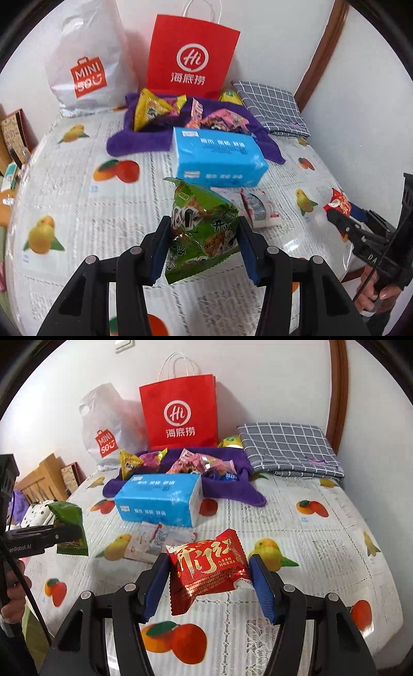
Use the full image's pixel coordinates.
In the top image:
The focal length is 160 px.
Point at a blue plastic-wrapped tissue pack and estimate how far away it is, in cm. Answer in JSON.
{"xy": [219, 160], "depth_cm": 22.8}
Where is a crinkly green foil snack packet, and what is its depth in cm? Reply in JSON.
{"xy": [203, 230], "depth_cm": 8.9}
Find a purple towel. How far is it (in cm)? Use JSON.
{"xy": [145, 140], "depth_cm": 26.2}
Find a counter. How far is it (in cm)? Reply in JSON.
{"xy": [77, 207], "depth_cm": 17.8}
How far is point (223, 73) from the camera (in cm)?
38.4
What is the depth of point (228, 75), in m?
0.493
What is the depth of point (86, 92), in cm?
26.6
